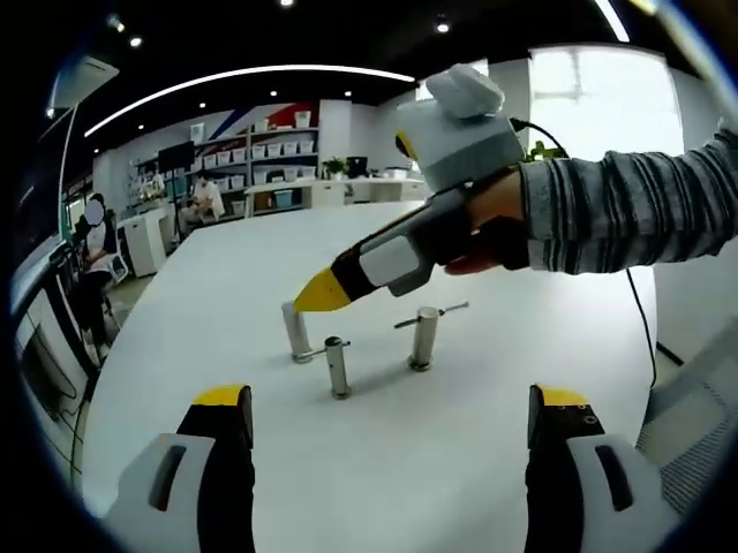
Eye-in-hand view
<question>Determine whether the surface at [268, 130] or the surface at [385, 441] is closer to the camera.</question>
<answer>surface at [385, 441]</answer>
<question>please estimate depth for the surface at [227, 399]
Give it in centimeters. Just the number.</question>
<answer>7.8</answer>
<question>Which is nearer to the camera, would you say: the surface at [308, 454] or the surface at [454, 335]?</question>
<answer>surface at [308, 454]</answer>
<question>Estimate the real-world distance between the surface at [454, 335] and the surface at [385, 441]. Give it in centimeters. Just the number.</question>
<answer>15.9</answer>
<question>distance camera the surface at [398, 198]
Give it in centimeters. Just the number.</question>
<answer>325.3</answer>
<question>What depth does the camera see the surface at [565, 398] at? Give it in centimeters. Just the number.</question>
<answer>7.6</answer>
